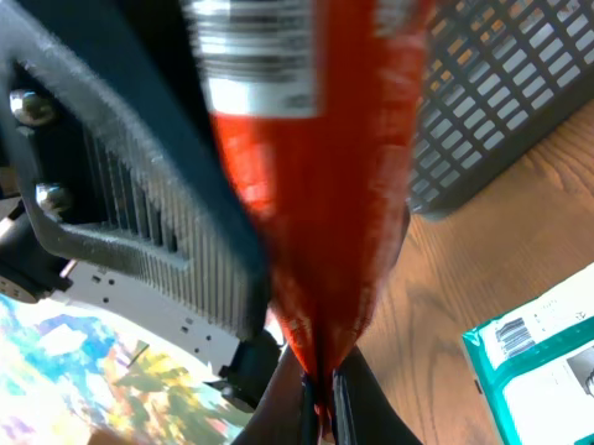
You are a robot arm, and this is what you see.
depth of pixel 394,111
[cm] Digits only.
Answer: 6.4
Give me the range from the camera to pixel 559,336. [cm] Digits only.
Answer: 33.3
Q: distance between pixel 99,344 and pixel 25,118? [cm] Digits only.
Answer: 141.9
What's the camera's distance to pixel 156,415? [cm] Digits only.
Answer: 149.2
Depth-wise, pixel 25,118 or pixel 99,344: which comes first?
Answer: pixel 25,118
